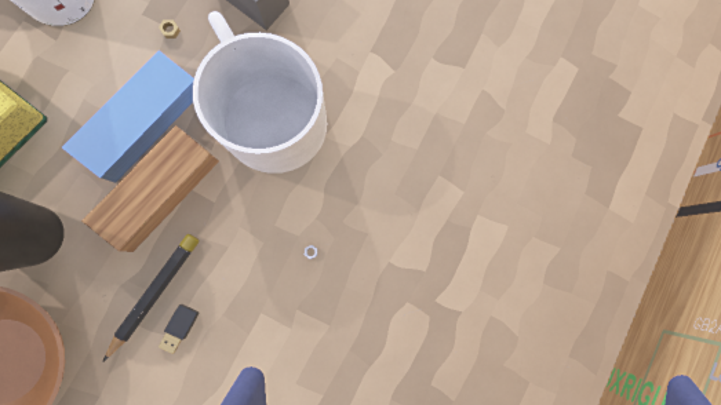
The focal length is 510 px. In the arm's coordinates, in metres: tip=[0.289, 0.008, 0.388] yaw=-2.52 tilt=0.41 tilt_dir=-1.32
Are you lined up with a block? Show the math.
Block: at (150, 190)
Where the gripper would land: (384, 300)
Gap right in the picture ≈ -0.175 m
Gap up in the picture ≈ 0.081 m
Picture right, in the arm's axes = (cos(yaw), sin(yaw)) = (cos(-2.52), sin(-2.52)) = (-0.813, -0.582)
Picture up, in the arm's axes = (-sin(yaw), cos(yaw)) = (0.582, -0.813)
Move = gap right × picture right + gap up × picture up = -0.175 × (-0.813, -0.582) + 0.081 × (0.582, -0.813) = (0.189, 0.036) m
Goal = tip + move = (0.289, 0.008) + (0.189, 0.036) = (0.478, 0.044) m
Length of the move = √(0.189² + 0.036²) = 0.192 m
Lined up (within 0.02 m)? 0.192 ≥ 0.02, so no
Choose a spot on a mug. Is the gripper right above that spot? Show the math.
Mug: at (261, 99)
Where the gripper would land: (384, 300)
Gap right in the picture ≈ -0.105 m
Gap up in the picture ≈ 0.160 m
Picture right, in the arm's axes = (cos(yaw), sin(yaw)) = (cos(-2.52), sin(-2.52)) = (-0.813, -0.582)
Picture up, in the arm's axes = (-sin(yaw), cos(yaw)) = (0.582, -0.813)
Move = gap right × picture right + gap up × picture up = -0.105 × (-0.813, -0.582) + 0.160 × (0.582, -0.813) = (0.178, -0.069) m
Goal = tip + move = (0.289, 0.008) + (0.178, -0.069) = (0.467, -0.061) m
Length of the move = √(0.178² + (-0.069)²) = 0.191 m
Lined up (within 0.02 m)? 0.191 ≥ 0.02, so no
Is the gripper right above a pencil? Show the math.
Pencil: at (152, 294)
Where the gripper would land: (384, 300)
Gap right in the picture ≈ -0.174 m
Gap up in the picture ≈ 0.005 m
Picture right, in the arm's axes = (cos(yaw), sin(yaw)) = (cos(-2.52), sin(-2.52)) = (-0.813, -0.582)
Picture up, in the arm's axes = (-sin(yaw), cos(yaw)) = (0.582, -0.813)
Move = gap right × picture right + gap up × picture up = -0.174 × (-0.813, -0.582) + 0.005 × (0.582, -0.813) = (0.144, 0.097) m
Goal = tip + move = (0.289, 0.008) + (0.144, 0.097) = (0.433, 0.105) m
Length of the move = √(0.144² + 0.097²) = 0.174 m
Lined up (within 0.02 m)? 0.174 ≥ 0.02, so no
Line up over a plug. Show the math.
Plug: at (178, 328)
Where the gripper would land: (384, 300)
Gap right in the picture ≈ -0.154 m
Gap up in the picture ≈ -0.020 m
Picture right, in the arm's axes = (cos(yaw), sin(yaw)) = (cos(-2.52), sin(-2.52)) = (-0.813, -0.582)
Picture up, in the arm's axes = (-sin(yaw), cos(yaw)) = (0.582, -0.813)
Move = gap right × picture right + gap up × picture up = -0.154 × (-0.813, -0.582) + (-0.020) × (0.582, -0.813) = (0.114, 0.106) m
Goal = tip + move = (0.289, 0.008) + (0.114, 0.106) = (0.403, 0.114) m
Length of the move = √(0.114² + 0.106²) = 0.156 m
Lined up to begin with (within 0.02 m)? 0.156 ≥ 0.02, so no
